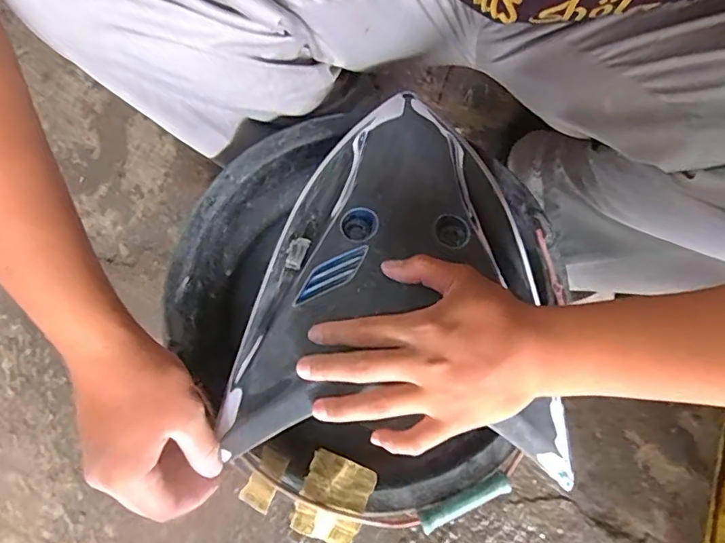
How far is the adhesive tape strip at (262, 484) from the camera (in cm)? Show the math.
Edge pixels: (280, 453), (251, 507)
Real span ≈ 4.7 cm
Apparent span = sqrt((280 - 251)^2 + (507 - 453)^2) = 61 px
Focal length ≈ 520 px
Distance = focal length * real span / apparent span = 520 * 4.7 / 61 = 40.1 cm
